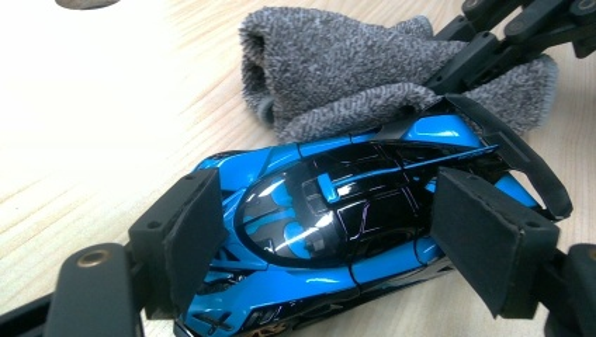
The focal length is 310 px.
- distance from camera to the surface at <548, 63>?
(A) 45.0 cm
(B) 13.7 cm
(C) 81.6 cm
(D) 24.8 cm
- (B)
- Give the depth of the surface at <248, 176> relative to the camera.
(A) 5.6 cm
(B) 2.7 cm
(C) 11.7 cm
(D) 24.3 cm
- (C)
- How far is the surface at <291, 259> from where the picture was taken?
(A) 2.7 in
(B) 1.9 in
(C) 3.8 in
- (C)
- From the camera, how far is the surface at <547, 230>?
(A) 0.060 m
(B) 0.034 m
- (A)
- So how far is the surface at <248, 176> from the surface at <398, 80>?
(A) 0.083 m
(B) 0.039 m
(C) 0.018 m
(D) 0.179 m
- (A)
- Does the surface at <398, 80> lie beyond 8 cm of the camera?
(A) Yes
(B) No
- (A)
